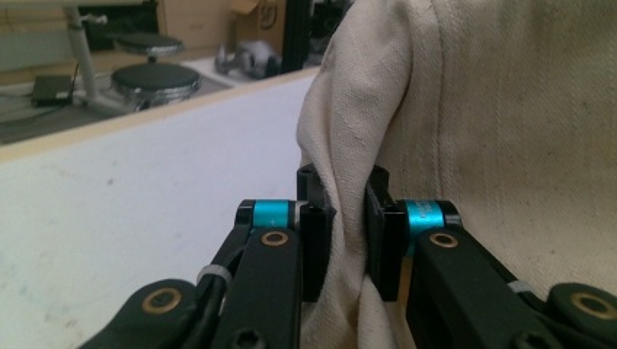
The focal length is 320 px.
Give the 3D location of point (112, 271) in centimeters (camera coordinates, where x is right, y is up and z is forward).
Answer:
(-13.2, -6.6, 21.1)

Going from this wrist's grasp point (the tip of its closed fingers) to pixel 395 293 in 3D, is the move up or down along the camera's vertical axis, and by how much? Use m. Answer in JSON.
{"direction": "down", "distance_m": 0.025}

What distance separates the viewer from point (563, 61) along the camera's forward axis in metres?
0.096

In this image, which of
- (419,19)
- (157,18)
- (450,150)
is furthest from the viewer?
(157,18)

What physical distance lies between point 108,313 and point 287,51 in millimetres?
1471

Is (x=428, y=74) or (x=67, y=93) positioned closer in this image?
(x=428, y=74)

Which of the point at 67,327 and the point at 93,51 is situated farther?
the point at 93,51

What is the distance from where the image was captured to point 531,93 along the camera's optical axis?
102 mm

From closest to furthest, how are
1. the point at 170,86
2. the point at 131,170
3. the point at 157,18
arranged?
the point at 131,170 → the point at 170,86 → the point at 157,18

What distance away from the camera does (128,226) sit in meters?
0.247

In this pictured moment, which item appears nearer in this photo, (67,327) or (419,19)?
(419,19)

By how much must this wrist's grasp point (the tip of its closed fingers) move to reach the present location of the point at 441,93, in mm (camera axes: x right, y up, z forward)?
(38, 36, 2)

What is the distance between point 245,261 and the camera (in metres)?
0.066

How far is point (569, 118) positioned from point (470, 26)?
0.146ft

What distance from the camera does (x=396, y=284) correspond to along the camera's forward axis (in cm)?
8.3

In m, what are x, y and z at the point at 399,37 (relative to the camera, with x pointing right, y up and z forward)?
(0.029, 0.042, 0.098)

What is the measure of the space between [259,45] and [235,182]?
2326mm

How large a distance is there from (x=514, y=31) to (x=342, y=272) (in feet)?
0.297

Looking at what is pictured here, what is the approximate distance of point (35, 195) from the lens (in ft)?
0.861

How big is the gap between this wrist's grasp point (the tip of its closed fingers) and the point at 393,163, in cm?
2.7

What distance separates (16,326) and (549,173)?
27.1cm

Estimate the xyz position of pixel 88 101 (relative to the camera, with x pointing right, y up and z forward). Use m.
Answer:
(-1.230, 0.405, 1.753)

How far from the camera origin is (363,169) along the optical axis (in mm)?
94

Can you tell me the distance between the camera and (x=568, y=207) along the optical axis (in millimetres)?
114

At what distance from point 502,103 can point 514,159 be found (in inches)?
0.85

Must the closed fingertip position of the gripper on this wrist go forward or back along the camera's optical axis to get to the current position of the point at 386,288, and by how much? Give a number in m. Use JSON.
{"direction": "back", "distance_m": 0.029}

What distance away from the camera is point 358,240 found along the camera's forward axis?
9.2 centimetres
